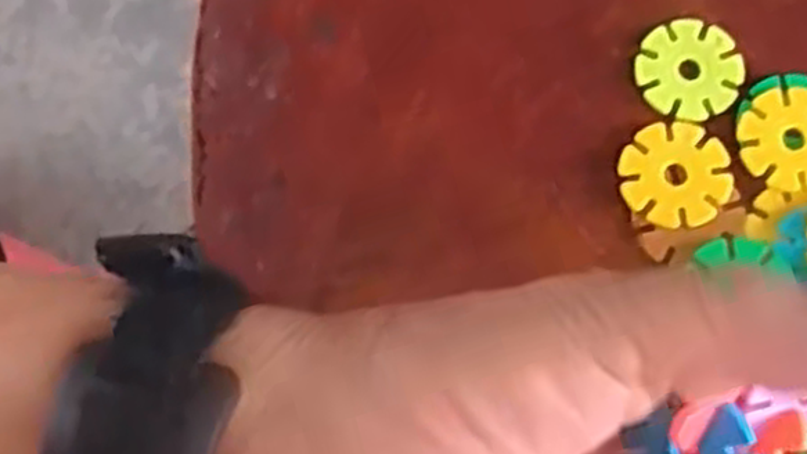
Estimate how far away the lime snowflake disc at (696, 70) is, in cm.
30.9
